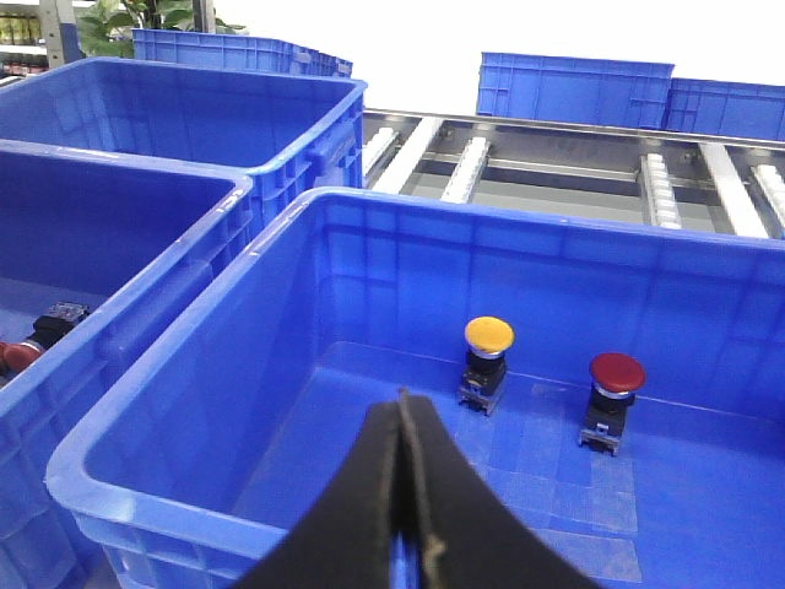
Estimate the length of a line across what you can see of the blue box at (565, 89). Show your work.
True span ≈ 43.2 cm
Edges: (480, 83), (666, 97)
Span in the image = sqrt((666 - 480)^2 + (97 - 83)^2) = 187 px
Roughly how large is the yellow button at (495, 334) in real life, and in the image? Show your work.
True span ≈ 3.8 cm
Edges: (465, 334), (513, 334)
Span in the image = 513 - 465 = 48 px
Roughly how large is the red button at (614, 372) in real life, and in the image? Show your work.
True span ≈ 3.9 cm
Edges: (591, 372), (644, 372)
Span in the image = 644 - 591 = 53 px
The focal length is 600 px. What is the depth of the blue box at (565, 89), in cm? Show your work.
Distance from the camera = focal length * true span / span in the image = 600 * 43.2 / 187 = 138.6 cm
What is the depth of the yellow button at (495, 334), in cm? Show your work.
Distance from the camera = focal length * true span / span in the image = 600 * 3.8 / 48 = 47.5 cm
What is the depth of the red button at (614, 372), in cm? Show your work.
Distance from the camera = focal length * true span / span in the image = 600 * 3.9 / 53 = 44.2 cm
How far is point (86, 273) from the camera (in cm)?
63.4
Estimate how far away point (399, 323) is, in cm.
56.0
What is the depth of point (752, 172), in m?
1.009
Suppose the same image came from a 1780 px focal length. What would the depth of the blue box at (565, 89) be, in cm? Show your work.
Distance from the camera = focal length * true span / span in the image = 1780 * 43.2 / 187 = 411.2 cm
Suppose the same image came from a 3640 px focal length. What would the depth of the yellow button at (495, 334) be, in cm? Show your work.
Distance from the camera = focal length * true span / span in the image = 3640 * 3.8 / 48 = 288.2 cm
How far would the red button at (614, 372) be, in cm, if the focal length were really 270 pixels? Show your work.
Distance from the camera = focal length * true span / span in the image = 270 * 3.9 / 53 = 19.9 cm
